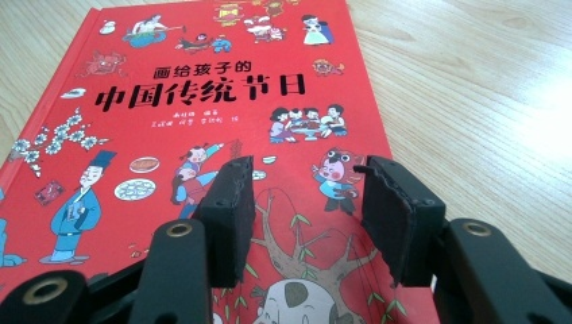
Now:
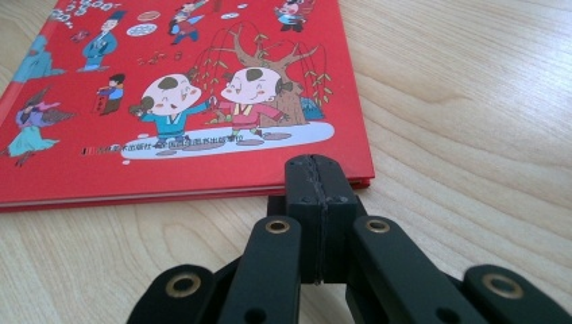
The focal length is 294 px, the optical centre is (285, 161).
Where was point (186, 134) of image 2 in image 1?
out of view
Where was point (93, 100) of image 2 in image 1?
hidden
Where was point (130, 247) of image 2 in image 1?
out of view
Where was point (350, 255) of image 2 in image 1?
on the gripper
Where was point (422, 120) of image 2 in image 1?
out of view
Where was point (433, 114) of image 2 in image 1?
out of view
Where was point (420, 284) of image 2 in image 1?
on the gripper
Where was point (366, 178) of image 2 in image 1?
out of view
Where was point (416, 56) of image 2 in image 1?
hidden
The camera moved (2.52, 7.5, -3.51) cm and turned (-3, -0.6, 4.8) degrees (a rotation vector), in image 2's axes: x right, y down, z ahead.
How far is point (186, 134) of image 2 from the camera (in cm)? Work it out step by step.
In image 1: out of view, so can't triangulate
Estimated depth ≈ 10.9 cm
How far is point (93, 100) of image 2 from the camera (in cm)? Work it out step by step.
In image 1: hidden, so can't triangulate
Estimated depth ≈ 13.0 cm
